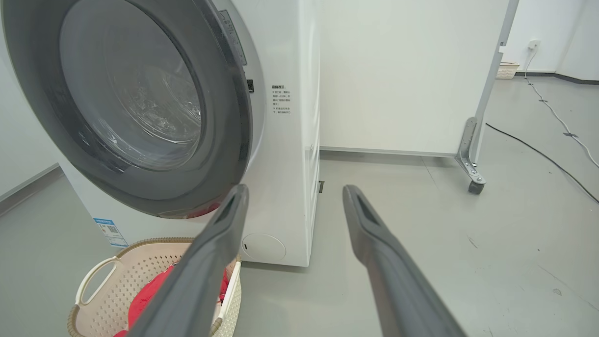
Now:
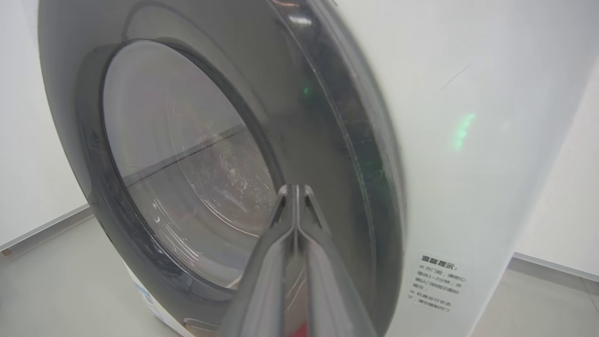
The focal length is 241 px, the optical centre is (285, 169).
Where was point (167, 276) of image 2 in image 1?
[143, 177]
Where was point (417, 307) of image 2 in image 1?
[278, 116]
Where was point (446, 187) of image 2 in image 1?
[268, 50]
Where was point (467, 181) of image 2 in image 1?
[274, 45]
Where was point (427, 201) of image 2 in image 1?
[265, 59]
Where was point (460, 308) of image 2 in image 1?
[293, 107]
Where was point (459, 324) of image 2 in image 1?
[296, 116]
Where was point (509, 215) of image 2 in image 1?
[291, 55]
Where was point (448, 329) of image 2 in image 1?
[293, 122]
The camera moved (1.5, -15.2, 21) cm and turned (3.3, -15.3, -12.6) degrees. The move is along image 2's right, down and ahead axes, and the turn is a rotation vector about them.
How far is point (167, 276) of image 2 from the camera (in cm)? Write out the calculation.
Match in image 1: (143, 177)
Lens distortion: small
Without the rotation = (143, 177) rotated by (-3.3, 15.3, 12.6) degrees = (219, 168)
Parallax in y = 168 - 276 = -108 px
Pixels from centre = 168 - 169 = -1 px
Depth = (focal length * move down - pixels from centre * move ahead) / parallax = (241 * (-15.2) - (-1) * 21) / (-108) = (-3663.2 - (-21)) / (-108) = -3642.2 / (-108) = 33.7 cm
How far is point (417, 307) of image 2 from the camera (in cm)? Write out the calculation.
Match in image 1: (278, 116)
Lens distortion: small
Without the rotation = (278, 116) rotated by (-3.3, 15.3, 12.6) degrees = (353, 136)
Parallax in y = 136 - 307 = -171 px
Pixels from centre = 136 - 169 = -33 px
Depth = (focal length * move down - pixels from centre * move ahead) / parallax = (241 * (-15.2) - (-33) * 21) / (-171) = (-3663.2 - (-693)) / (-171) = -2970.2 / (-171) = 17.4 cm
